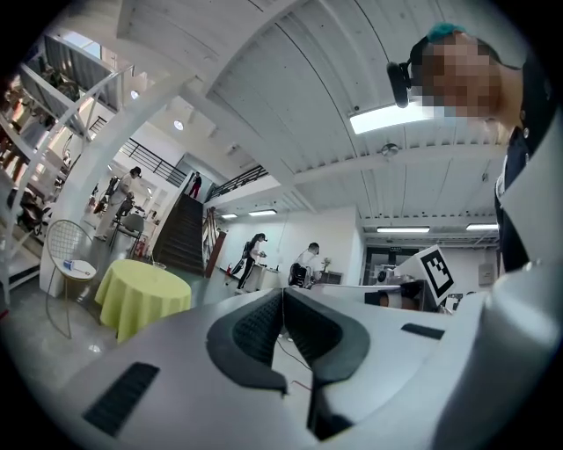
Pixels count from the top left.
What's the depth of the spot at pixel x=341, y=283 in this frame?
221 centimetres
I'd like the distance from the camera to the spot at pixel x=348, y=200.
270 centimetres
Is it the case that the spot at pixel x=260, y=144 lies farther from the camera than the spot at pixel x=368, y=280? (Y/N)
N
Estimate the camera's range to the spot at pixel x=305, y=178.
232 centimetres
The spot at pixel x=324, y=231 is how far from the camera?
295 centimetres
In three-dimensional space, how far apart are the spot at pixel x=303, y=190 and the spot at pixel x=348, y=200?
102 centimetres
